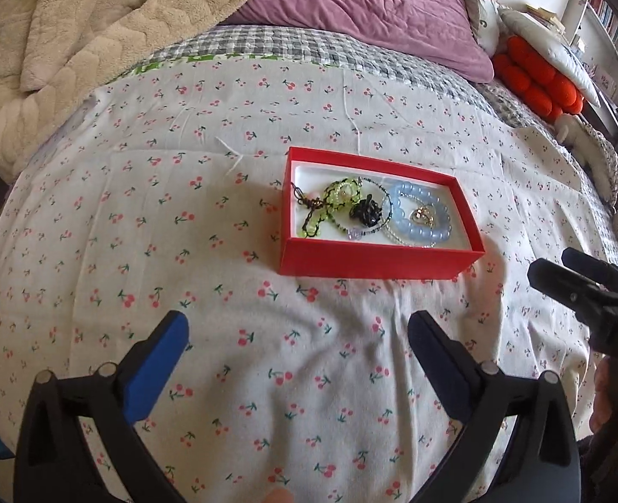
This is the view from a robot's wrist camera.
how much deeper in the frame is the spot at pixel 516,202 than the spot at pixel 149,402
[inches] about 10.4 inches
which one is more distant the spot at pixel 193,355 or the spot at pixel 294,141 the spot at pixel 294,141
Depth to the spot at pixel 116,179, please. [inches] about 8.7 inches
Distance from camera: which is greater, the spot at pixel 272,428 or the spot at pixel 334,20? the spot at pixel 334,20
